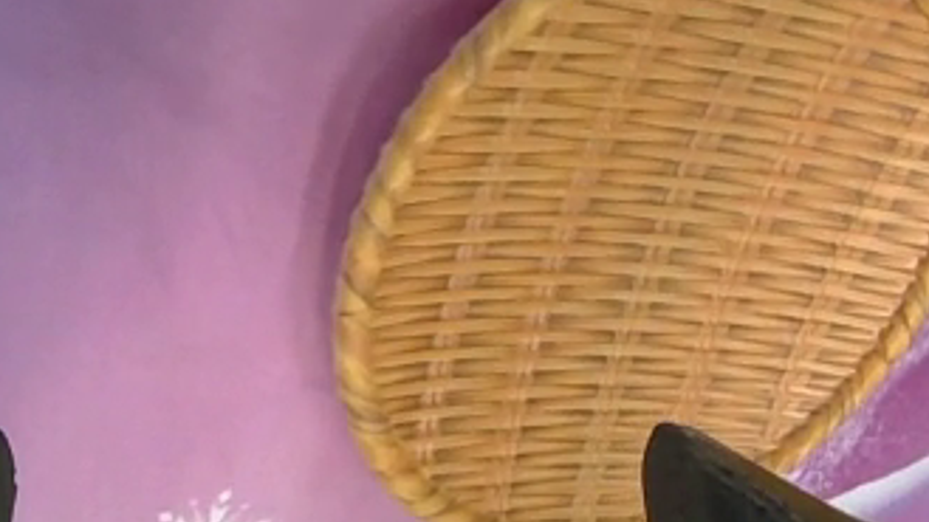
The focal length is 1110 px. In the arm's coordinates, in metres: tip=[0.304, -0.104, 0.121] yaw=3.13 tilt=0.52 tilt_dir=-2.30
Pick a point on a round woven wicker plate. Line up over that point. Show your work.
Round woven wicker plate: at (676, 193)
Going straight down, the gripper lands at: (162, 196)
Error right in the picture ≈ 0.127 m
Error up in the picture ≈ -0.015 m
Picture right, in the arm's axes = (cos(yaw), sin(yaw)) = (cos(3.13), sin(3.13)) = (-1.000, 0.012)
Picture up, in the arm's axes = (-sin(yaw), cos(yaw)) = (-0.012, -1.000)
Move = error right × picture right + error up × picture up = 0.127 × (-1.000, 0.012) + (-0.015) × (-0.012, -1.000) = (-0.127, 0.017) m
Target = tip + move = (0.304, -0.104) + (-0.127, 0.017) = (0.177, -0.087) m
Distance to move = √((-0.127)² + 0.017²) = 0.128 m
Lined up before moving (within 0.02 m)? 0.128 ≥ 0.02, so no
